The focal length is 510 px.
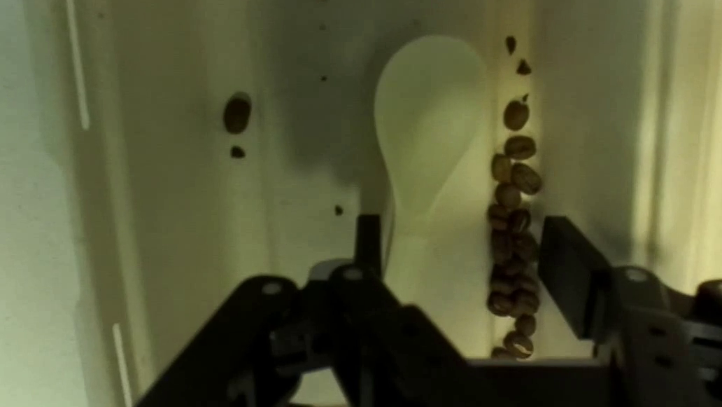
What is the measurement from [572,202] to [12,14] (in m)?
0.190

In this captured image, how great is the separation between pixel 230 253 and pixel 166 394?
0.095 metres

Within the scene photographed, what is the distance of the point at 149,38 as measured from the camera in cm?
13.8

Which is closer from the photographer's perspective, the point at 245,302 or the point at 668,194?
the point at 245,302

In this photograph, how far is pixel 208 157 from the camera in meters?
0.167

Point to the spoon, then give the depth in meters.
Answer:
[431, 106], 0.165 meters

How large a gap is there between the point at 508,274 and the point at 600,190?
4.6 centimetres

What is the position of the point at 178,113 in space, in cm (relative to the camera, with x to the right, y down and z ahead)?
(-5.4, -2.7, 15.1)

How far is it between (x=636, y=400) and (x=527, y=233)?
0.118m

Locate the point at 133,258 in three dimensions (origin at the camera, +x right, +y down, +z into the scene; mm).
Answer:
(-62, 15, 140)

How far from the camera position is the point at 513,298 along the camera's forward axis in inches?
7.72

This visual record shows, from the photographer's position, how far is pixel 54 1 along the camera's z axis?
115 millimetres

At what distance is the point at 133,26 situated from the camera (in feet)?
0.433

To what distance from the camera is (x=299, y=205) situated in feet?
0.586

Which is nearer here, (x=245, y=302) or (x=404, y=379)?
(x=404, y=379)

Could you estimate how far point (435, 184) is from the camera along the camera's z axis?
17.6cm

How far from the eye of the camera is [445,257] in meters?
0.191

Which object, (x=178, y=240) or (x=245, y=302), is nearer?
(x=245, y=302)
